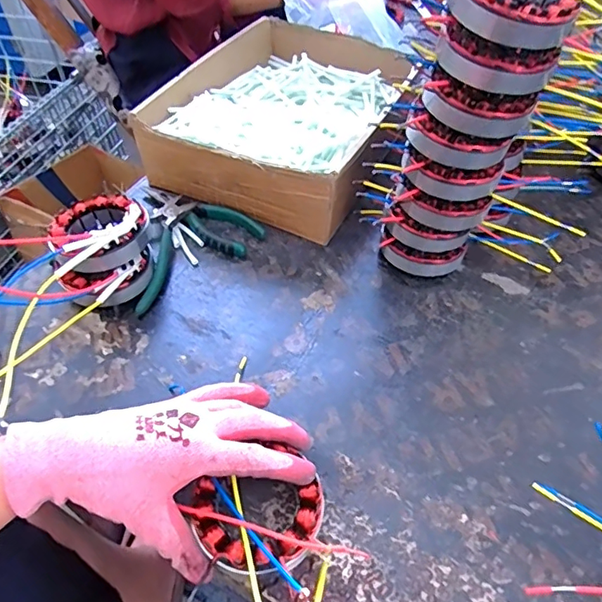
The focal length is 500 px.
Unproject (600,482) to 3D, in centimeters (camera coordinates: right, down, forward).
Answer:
(22.5, 13.6, 37.6)

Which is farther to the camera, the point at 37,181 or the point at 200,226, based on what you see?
the point at 37,181

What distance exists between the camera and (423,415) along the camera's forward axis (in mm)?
410

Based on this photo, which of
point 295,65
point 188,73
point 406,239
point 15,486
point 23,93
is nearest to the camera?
point 15,486

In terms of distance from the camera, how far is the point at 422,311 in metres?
0.487

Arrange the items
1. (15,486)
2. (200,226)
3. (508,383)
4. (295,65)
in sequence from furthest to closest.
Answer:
(295,65) > (200,226) > (508,383) > (15,486)

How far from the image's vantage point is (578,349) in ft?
1.504

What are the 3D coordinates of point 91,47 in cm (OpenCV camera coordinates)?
(-41.0, -49.6, 99.1)

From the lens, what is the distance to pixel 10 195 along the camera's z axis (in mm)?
1032

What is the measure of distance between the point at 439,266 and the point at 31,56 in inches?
50.08

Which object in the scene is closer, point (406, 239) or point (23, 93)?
point (406, 239)

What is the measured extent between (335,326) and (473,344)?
12.7 centimetres

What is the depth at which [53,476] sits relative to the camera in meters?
0.278

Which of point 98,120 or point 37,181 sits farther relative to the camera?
point 98,120

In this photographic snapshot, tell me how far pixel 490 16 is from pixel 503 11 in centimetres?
1.7

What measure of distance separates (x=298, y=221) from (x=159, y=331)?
18.3cm

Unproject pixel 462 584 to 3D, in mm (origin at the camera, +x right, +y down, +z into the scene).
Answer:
(106, 186, 328)

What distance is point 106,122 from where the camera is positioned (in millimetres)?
1289

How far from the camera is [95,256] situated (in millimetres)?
425

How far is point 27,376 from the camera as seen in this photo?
422mm

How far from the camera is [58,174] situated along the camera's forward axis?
42.49 inches

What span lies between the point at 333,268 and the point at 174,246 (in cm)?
16.8

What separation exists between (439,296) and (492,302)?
52 millimetres
